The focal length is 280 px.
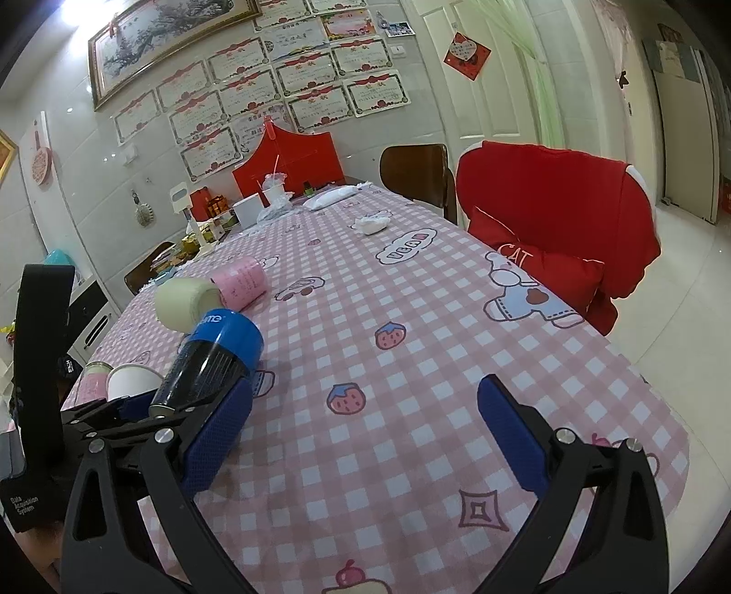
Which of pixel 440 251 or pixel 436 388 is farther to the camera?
pixel 440 251

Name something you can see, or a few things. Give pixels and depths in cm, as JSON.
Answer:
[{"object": "pink checked tablecloth", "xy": [411, 320], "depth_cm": 23.6}, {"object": "red-covered chair", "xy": [553, 219], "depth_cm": 36.9}]

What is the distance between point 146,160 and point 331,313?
1363 mm

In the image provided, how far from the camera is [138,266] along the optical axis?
0.805 m

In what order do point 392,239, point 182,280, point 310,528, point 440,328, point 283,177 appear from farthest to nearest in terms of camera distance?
1. point 283,177
2. point 392,239
3. point 182,280
4. point 440,328
5. point 310,528

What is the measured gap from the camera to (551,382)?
0.467ft

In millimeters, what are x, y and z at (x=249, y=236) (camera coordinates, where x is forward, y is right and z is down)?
(718, -313, -171)

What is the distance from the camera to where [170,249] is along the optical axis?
802mm

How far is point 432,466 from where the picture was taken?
0.130m

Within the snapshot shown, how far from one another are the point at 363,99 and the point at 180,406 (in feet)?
4.415

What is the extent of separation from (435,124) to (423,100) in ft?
0.443

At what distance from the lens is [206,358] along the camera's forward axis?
0.177m

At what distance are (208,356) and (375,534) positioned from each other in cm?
15.9

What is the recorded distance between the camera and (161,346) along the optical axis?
348 mm

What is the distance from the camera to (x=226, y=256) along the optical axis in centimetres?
62.4

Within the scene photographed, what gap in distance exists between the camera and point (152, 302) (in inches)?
21.93

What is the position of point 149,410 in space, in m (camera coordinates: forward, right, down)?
(0.137, -0.143, 0.075)

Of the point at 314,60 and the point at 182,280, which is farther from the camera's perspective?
the point at 314,60
